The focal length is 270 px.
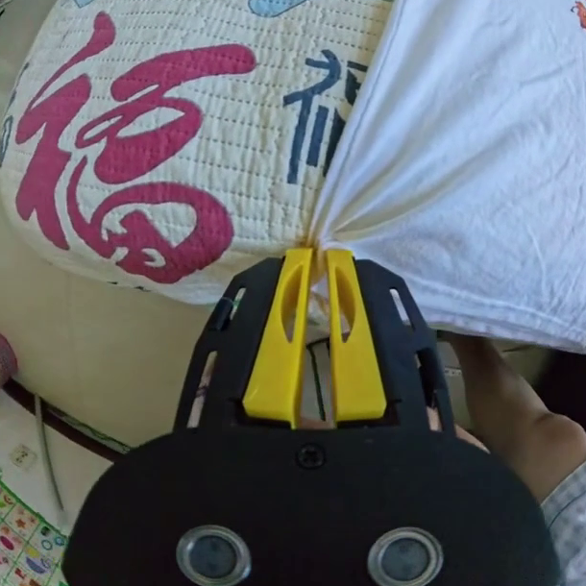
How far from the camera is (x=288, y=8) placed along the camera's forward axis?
0.100m

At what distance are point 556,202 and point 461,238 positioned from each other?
3.81 inches

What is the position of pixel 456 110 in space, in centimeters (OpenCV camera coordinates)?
(9.7, -10.5, 11.6)

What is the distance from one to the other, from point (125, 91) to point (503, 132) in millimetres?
231

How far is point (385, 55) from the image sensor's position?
105 mm

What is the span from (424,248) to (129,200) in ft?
0.567

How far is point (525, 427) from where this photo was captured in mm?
316

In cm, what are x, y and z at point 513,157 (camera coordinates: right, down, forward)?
(14.3, -8.3, 12.2)

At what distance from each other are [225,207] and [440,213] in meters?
0.121

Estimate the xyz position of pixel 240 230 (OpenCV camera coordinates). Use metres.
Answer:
(-0.028, -0.033, 0.140)

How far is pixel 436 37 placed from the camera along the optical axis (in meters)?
0.100

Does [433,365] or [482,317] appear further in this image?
[482,317]

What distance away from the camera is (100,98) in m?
0.103

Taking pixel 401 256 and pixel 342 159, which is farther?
pixel 401 256

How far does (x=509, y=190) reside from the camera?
0.431 ft

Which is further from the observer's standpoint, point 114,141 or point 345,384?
point 114,141

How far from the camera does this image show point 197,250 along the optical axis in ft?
0.485

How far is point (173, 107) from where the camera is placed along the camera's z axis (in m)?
0.111

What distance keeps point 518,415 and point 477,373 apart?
0.425 ft

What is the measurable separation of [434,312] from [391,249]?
0.063 metres

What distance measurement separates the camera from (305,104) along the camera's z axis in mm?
116
